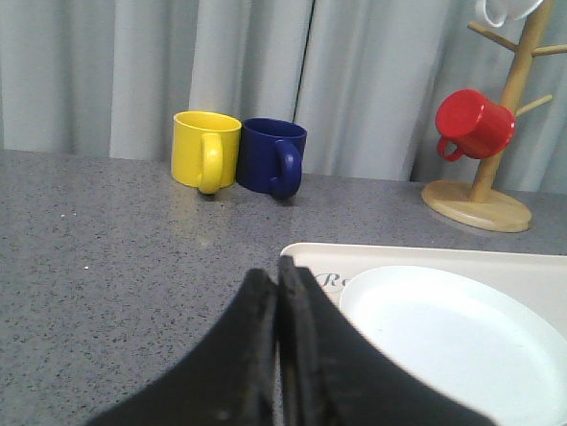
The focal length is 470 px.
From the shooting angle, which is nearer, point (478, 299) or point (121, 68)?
point (478, 299)

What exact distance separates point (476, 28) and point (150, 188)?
18.76 inches

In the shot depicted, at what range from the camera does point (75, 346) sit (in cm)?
33.2

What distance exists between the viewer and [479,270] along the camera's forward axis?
51.8 centimetres

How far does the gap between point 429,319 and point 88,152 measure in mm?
520

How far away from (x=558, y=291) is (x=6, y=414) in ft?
1.648

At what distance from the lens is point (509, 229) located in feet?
2.061

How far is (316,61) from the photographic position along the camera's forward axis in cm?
64.5

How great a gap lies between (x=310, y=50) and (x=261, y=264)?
0.331 meters

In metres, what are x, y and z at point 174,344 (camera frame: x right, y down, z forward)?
(-0.080, 0.096, 0.347)

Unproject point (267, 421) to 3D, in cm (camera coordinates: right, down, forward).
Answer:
(-0.3, 3.2, 7.4)

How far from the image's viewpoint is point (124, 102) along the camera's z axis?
63.3 centimetres

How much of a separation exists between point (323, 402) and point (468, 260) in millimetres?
501

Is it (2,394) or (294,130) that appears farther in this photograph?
(294,130)

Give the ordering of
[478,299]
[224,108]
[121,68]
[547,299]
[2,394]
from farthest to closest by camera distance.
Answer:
[224,108]
[121,68]
[547,299]
[478,299]
[2,394]

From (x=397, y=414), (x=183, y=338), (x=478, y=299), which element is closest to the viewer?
(x=397, y=414)

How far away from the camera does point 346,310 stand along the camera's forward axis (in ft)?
1.326

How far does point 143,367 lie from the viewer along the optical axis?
1.064 feet

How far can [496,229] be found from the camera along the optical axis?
624 mm

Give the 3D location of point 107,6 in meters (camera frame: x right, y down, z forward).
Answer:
(-0.228, -0.268, 0.600)

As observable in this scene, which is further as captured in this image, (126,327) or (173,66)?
(173,66)

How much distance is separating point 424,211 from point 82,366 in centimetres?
47.6

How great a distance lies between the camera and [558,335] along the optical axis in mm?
393
